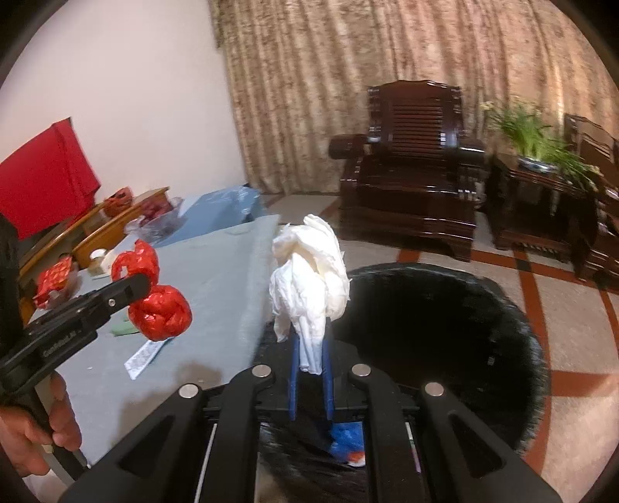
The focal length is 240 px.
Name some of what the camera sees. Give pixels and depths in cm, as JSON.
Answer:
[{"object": "bin", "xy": [437, 341], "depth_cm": 33.1}, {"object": "tissue", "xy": [309, 271], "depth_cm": 12.0}]

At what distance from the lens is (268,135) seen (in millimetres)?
2194

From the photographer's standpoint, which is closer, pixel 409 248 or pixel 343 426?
pixel 343 426

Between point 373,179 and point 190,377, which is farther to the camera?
point 373,179

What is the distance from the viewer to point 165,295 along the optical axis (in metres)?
0.154

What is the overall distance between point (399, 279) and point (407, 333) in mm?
104

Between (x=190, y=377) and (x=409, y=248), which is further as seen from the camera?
(x=409, y=248)

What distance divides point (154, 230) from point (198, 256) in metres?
0.331

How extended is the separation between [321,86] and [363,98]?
420 millimetres

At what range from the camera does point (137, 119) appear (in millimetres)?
1310

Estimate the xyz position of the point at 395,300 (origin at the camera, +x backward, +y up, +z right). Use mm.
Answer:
(-346, -56, 132)

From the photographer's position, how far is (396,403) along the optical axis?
0.196 ft

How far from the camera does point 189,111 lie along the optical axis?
174.1 cm

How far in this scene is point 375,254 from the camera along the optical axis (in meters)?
1.291

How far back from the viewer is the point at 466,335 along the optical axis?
277 millimetres

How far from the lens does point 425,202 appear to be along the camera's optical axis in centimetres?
107.1

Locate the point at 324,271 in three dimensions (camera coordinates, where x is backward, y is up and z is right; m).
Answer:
(-0.124, -0.004, 0.008)

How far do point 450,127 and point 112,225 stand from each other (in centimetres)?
231.7
